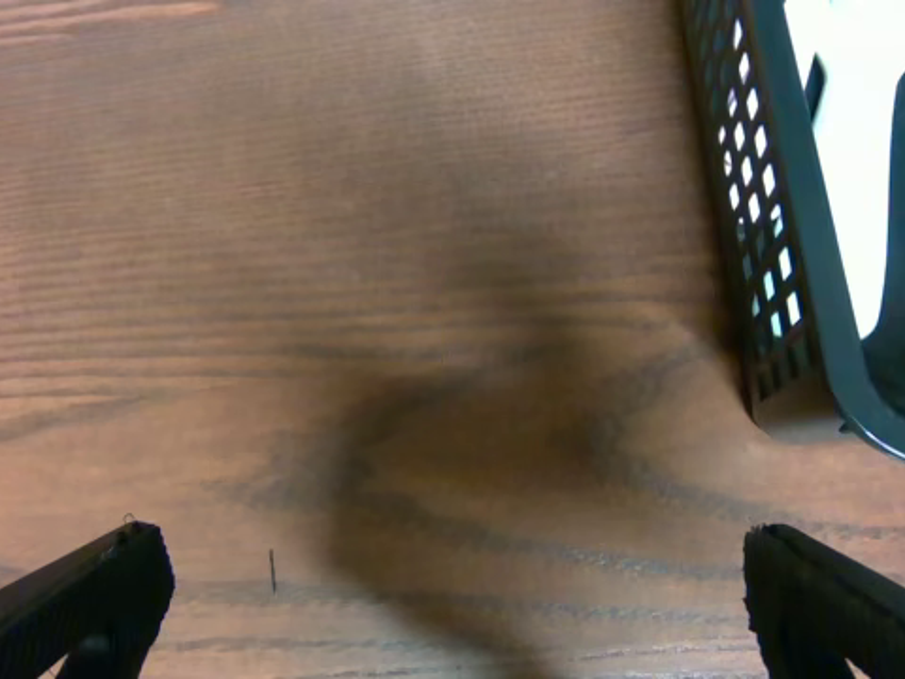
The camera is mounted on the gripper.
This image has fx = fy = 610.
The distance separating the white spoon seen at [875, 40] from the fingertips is 26 centimeters.
